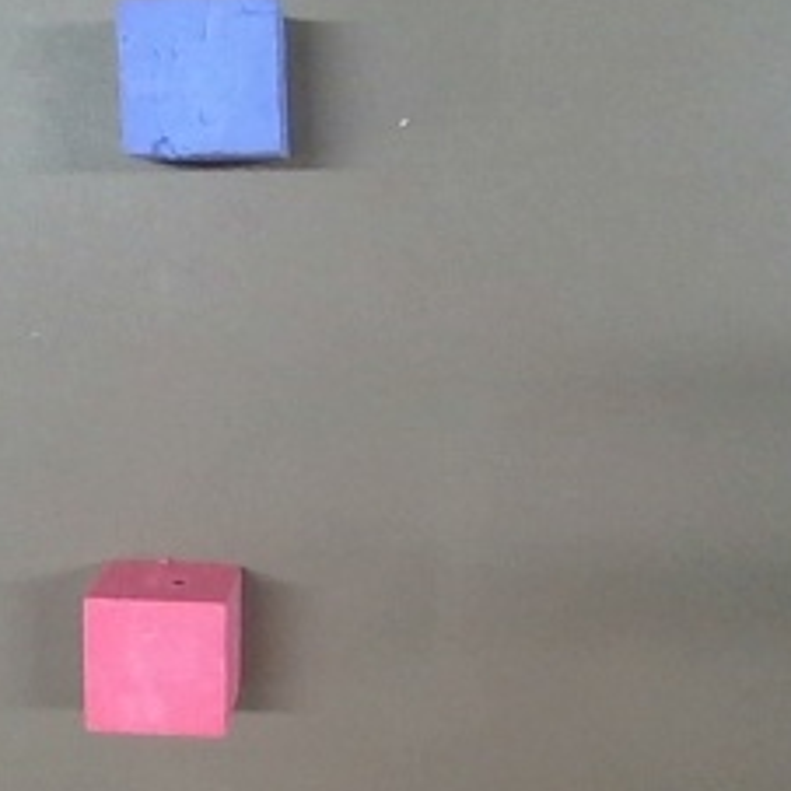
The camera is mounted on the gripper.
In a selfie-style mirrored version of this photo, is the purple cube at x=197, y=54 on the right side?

yes

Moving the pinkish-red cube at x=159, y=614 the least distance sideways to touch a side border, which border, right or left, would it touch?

left

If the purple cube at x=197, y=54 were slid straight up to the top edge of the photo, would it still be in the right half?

no

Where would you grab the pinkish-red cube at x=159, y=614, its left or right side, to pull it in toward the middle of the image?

right

